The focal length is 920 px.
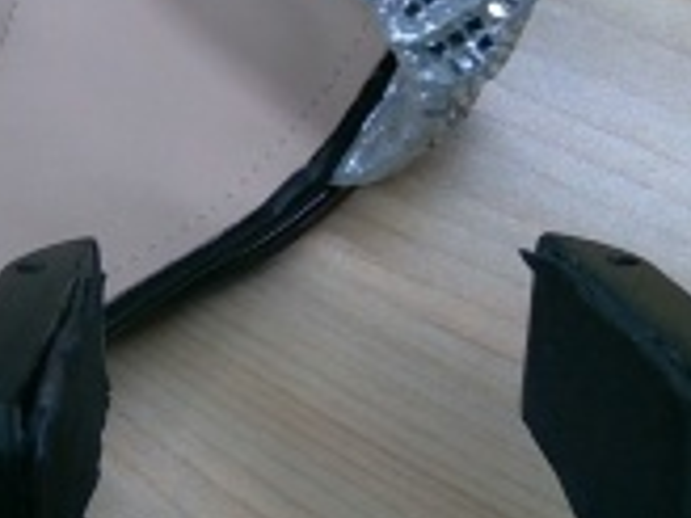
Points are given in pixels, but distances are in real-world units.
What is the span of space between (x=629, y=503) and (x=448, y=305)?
80mm

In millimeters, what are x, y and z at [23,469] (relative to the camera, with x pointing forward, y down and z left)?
(67, 16, 24)

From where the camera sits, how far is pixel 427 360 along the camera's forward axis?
0.16m

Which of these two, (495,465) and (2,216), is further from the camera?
(495,465)

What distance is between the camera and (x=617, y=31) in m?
0.17

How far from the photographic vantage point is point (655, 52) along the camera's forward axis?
0.564 ft

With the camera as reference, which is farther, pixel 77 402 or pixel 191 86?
pixel 191 86

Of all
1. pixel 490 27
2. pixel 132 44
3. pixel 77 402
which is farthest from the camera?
pixel 132 44

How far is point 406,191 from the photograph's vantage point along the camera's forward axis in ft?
0.55

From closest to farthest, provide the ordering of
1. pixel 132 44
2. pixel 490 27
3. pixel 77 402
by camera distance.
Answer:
pixel 77 402 → pixel 490 27 → pixel 132 44

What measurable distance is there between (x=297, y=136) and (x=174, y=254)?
29mm

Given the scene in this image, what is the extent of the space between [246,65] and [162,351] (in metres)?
0.05

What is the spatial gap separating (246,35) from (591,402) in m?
0.09

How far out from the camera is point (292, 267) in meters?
0.16

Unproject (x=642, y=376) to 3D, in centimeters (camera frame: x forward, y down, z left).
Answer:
(8.1, 1.0, -2.5)

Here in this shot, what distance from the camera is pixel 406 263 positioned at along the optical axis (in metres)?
0.16

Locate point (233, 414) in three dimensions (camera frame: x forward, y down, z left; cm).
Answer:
(15.8, 2.7, 2.0)

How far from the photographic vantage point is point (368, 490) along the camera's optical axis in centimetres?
15.7

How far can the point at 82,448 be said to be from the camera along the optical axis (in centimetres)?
8.1

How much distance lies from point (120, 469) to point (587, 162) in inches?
3.87

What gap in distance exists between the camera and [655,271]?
0.311ft

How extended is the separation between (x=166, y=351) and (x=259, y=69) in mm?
52
